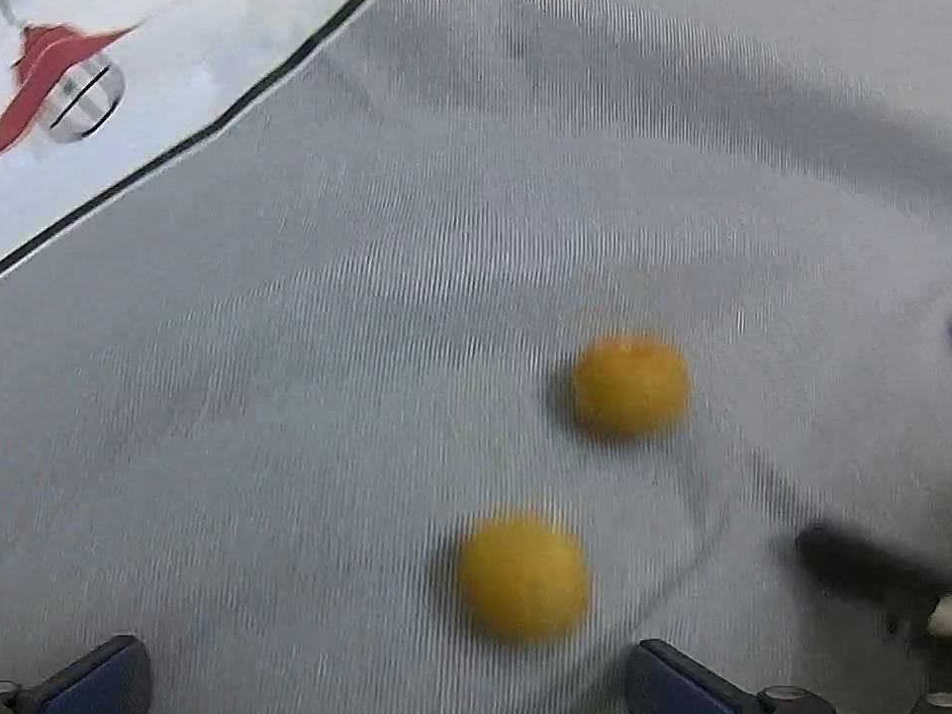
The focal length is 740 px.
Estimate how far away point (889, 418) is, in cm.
15.1
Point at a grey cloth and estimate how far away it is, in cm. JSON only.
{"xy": [224, 428], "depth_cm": 16.0}
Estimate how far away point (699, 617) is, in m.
0.138
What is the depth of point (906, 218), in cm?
17.7
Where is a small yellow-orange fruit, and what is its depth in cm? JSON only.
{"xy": [521, 566], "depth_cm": 13.1}
